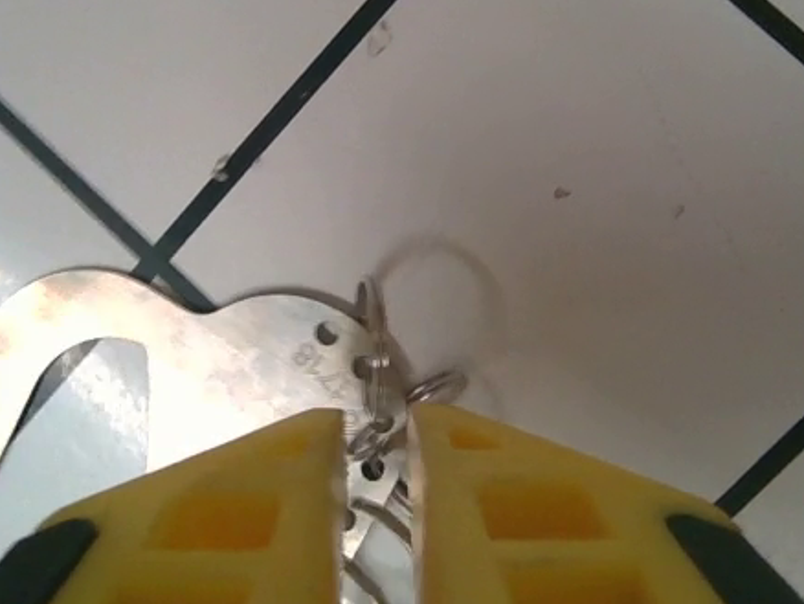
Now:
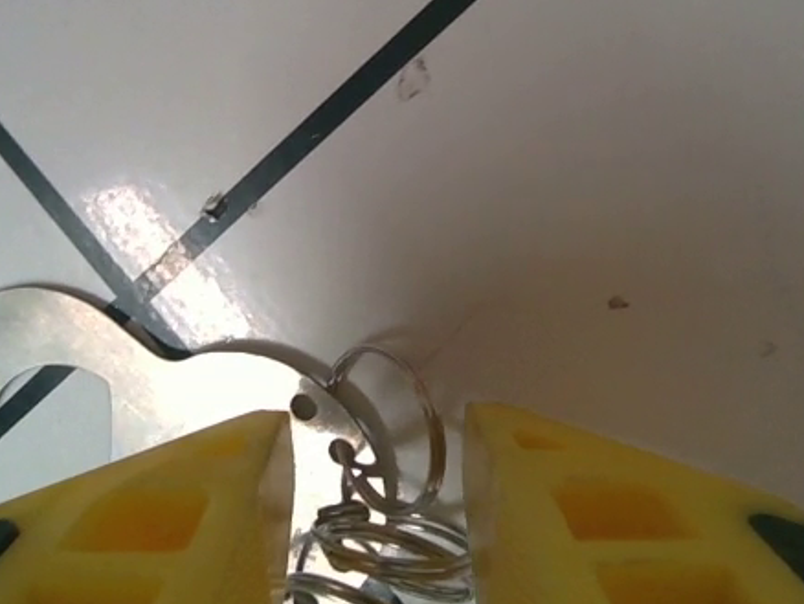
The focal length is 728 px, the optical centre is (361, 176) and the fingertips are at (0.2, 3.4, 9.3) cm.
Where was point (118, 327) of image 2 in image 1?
[147, 291]
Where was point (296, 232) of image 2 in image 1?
[297, 177]
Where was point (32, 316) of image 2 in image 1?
[65, 297]
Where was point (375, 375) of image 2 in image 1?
[383, 298]
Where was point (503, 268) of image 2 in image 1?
[470, 181]
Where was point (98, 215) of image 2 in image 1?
[116, 189]
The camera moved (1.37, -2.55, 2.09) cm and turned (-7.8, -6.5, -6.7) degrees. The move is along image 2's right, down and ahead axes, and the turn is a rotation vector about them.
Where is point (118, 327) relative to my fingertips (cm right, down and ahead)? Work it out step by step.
In image 1: (147, 291)
Lens distortion: small
Corrected for the turn = (147, 291) rotated by (7.8, 6.5, 6.7) degrees = (230, 169)
Disparity in y = 169 - 327 = -158 px
Pixels from centre = 169 - 176 = -7 px
Depth = (focal length × move down - pixels from centre × move ahead) / disparity = (728 × (-2.55) - (-7) × 2.09) / (-158) = (-1856.4 - (-14.63)) / (-158) = -1841.77 / (-158) = 11.7 cm
Right of the camera = (x - centre x) × depth / focal length = (118 - 361) × 11.7 / 728 = -3.9 cm
Down from the camera = (y - centre y) × depth / focal length = (327 - 176) × 11.7 / 728 = 2.4 cm
Offset = (right, down, depth) - fingertips = (-3.9, 2.4, 11.7) - (0.2, 3.4, 9.3) = (-4.1, -1.0, 2.4) cm
Between the fingers? no
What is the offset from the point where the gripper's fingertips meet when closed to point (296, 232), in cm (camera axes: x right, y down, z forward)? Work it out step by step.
In image 1: (297, 177)
Lens distortion: small
Corrected for the turn = (297, 177) rotated by (7.8, 6.5, 6.7) degrees = (386, 75)
Disparity in y = 75 - 232 = -157 px
Pixels from centre = 75 - 176 = -101 px
Depth = (focal length × move down - pixels from centre × move ahead) / disparity = (728 × (-2.55) - (-101) × 2.09) / (-157) = (-1856.4 - (-211.09)) / (-157) = -1645.31 / (-157) = 10.5 cm
Right of the camera = (x - centre x) × depth / focal length = (296 - 361) × 10.5 / 728 = -0.9 cm
Down from the camera = (y - centre y) × depth / focal length = (232 - 176) × 10.5 / 728 = 0.8 cm
Offset = (right, down, depth) - fingertips = (-0.9, 0.8, 10.5) - (0.2, 3.4, 9.3) = (-1.1, -2.6, 1.2) cm
Between the fingers? no
